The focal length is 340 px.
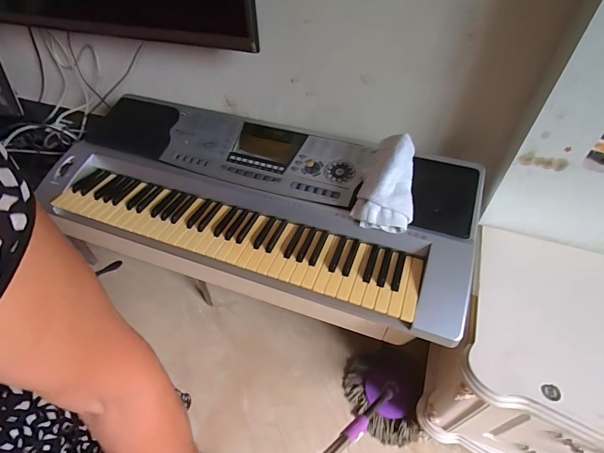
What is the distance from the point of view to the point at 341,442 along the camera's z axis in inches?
28.65

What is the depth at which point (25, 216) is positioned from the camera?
0.174 m

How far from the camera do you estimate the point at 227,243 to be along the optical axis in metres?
0.699

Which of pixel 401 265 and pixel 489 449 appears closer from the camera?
pixel 401 265

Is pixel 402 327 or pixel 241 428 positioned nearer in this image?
pixel 402 327

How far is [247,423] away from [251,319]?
1.100ft

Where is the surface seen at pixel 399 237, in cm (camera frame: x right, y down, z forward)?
(19.2, 2.1, 67.8)

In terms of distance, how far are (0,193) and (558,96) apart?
76.0cm

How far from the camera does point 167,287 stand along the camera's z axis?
1313 mm

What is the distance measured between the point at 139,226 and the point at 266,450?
0.738 metres

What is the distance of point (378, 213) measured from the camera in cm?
66.5

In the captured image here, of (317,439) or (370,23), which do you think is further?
(317,439)

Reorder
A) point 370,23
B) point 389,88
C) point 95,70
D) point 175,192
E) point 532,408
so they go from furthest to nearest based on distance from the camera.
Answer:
point 95,70 → point 389,88 → point 175,192 → point 370,23 → point 532,408

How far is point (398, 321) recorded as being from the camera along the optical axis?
1.998 feet

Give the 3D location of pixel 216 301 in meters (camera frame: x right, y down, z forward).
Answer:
(-0.322, 0.282, 1.296)

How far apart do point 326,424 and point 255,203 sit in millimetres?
723

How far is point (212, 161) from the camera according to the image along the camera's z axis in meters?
0.809

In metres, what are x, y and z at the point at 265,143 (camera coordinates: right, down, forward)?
(-0.088, -0.201, 0.827)

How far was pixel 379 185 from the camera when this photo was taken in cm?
65.5

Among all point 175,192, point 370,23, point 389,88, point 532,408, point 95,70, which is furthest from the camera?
point 95,70

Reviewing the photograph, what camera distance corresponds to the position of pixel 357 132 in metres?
0.999

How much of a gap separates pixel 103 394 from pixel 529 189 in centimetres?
82.2

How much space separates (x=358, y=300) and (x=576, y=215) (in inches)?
20.71
